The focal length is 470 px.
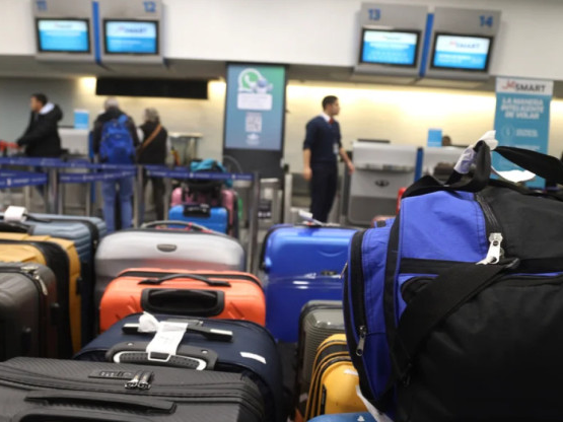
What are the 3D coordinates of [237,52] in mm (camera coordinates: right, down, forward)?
(-708, -2551, 7459)

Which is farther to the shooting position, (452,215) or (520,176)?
(520,176)

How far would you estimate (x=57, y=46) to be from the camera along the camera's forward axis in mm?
7371

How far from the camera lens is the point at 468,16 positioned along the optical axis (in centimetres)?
734

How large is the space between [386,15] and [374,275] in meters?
7.09

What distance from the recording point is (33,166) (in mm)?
5553

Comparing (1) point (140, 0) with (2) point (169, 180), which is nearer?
(2) point (169, 180)

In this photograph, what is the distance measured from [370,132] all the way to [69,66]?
6780mm

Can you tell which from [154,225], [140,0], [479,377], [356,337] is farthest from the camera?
[140,0]

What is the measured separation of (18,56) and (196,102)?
13.7 feet

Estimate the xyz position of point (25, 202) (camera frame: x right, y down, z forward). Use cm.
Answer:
(-374, -13, 655)

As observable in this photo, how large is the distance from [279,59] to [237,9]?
1.01 meters

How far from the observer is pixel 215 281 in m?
1.64

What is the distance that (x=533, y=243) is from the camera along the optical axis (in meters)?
0.99

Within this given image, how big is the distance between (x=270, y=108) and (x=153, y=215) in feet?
8.73

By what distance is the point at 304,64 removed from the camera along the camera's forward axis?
7.55 m

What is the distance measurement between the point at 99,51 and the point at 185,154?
3448mm

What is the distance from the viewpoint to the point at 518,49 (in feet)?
25.3

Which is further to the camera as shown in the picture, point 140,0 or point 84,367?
point 140,0

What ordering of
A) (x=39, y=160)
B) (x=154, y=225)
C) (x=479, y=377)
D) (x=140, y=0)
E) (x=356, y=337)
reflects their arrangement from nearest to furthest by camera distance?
1. (x=479, y=377)
2. (x=356, y=337)
3. (x=154, y=225)
4. (x=39, y=160)
5. (x=140, y=0)

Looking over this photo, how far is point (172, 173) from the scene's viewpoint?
182 inches

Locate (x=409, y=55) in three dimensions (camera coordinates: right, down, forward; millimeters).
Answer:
(1972, -2424, 7452)

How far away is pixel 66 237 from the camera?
81.9 inches
